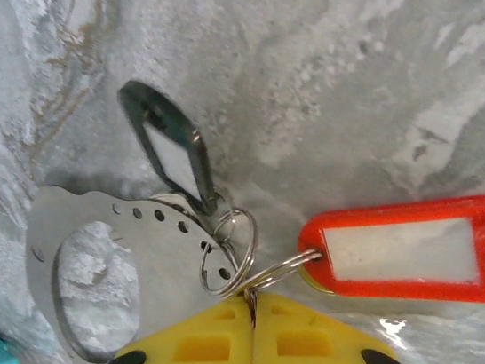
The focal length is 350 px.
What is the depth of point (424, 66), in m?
0.06
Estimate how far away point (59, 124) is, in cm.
12.4
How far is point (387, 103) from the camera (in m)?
0.07
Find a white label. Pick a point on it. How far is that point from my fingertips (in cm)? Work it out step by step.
Where the fingertips would meet: pixel (253, 312), depth ~ 9.3 cm
White label: pixel (435, 251), depth ~ 7.3 cm
Ahead = object depth - fingertip depth = 7.3 - 9.3 = -2.0 cm
Right of the fingertips ~ 3.8 cm
Down from the fingertips ~ -2.1 cm
Distance = sqrt(ahead**2 + right**2 + down**2) = sqrt((-2.0)**2 + 3.8**2 + (-2.1)**2) = 4.8 cm
